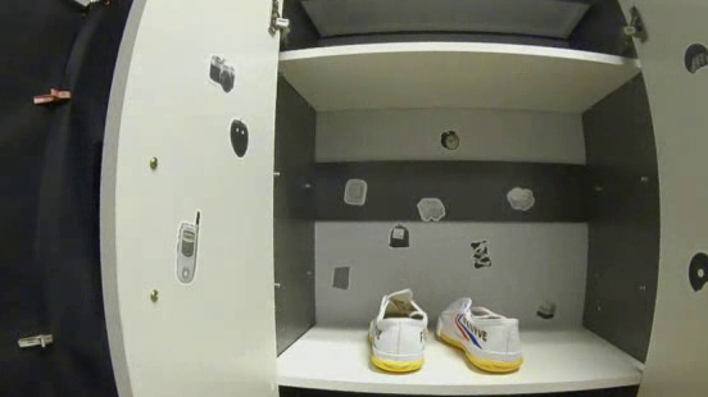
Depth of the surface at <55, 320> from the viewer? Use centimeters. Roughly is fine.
80 cm or so.

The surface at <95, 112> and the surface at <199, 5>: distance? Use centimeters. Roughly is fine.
About 82 cm, straight-line.

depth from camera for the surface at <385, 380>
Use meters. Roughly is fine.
Estimated at 0.43 m.

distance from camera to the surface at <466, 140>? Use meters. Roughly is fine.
It's roughly 0.72 m from the lens.

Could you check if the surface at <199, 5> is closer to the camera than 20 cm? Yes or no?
No.

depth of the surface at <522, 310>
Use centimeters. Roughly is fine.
About 66 cm.

